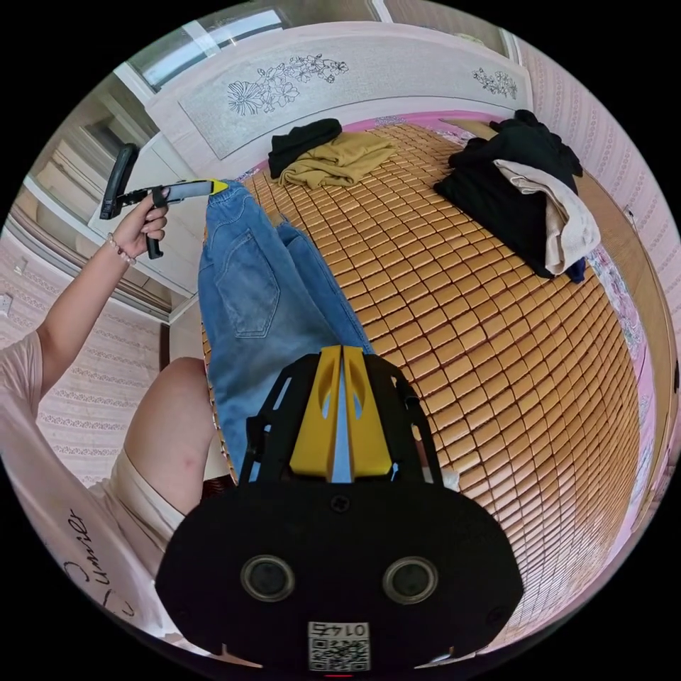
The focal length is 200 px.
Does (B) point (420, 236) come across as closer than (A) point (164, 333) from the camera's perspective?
Yes

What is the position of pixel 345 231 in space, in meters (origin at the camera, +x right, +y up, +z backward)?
(0.006, 0.198, -0.304)

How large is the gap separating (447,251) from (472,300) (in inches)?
3.36

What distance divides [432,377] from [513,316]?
0.492 feet

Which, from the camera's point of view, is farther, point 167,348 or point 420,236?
point 167,348

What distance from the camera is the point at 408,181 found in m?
0.307

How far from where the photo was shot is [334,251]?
296 mm

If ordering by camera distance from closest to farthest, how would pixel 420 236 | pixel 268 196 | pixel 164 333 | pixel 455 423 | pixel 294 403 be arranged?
1. pixel 294 403
2. pixel 455 423
3. pixel 420 236
4. pixel 268 196
5. pixel 164 333

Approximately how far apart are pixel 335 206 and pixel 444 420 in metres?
0.401

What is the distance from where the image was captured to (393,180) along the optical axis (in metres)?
0.318

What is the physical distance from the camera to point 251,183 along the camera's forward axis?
1.453 ft

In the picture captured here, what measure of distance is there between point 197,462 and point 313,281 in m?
0.388

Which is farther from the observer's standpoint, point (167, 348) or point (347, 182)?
point (167, 348)

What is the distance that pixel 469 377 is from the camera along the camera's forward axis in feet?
0.693

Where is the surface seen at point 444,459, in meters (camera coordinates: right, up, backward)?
(0.122, -0.131, -0.196)

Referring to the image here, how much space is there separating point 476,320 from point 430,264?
0.101m

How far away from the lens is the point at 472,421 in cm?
19.9

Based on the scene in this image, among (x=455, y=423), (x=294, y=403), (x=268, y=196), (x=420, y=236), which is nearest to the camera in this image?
(x=294, y=403)

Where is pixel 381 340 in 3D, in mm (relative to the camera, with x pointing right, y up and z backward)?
(50, 11, -245)

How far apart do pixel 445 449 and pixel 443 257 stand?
0.260 meters

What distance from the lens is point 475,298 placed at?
0.745 feet

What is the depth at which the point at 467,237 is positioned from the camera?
0.820ft

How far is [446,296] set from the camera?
238 millimetres
